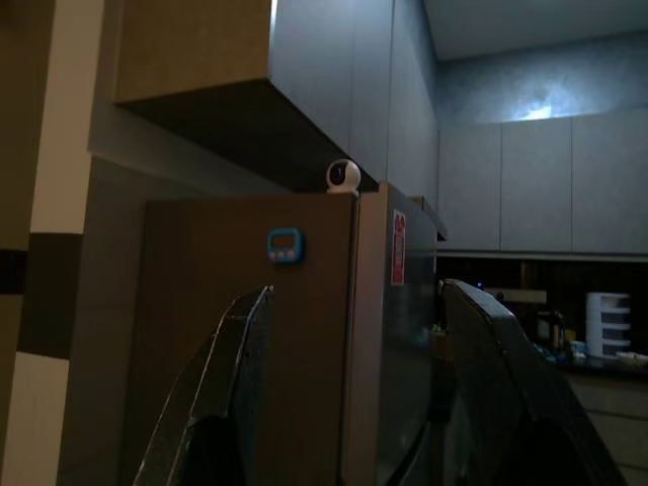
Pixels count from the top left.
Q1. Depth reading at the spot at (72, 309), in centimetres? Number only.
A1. 69.9

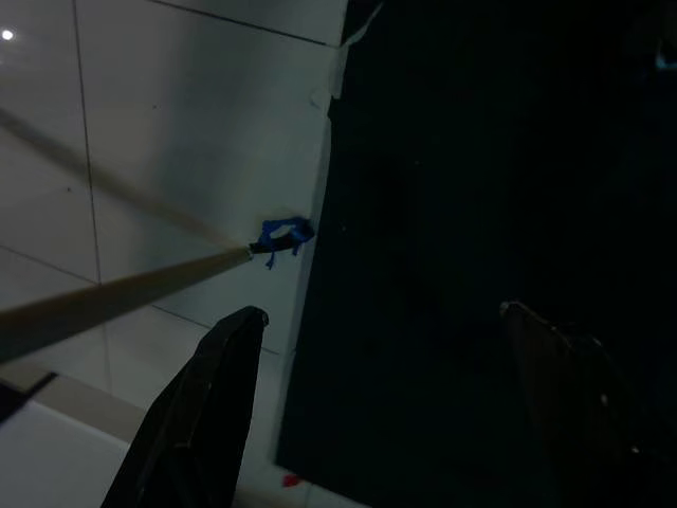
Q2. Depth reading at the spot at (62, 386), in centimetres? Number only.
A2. 102.0

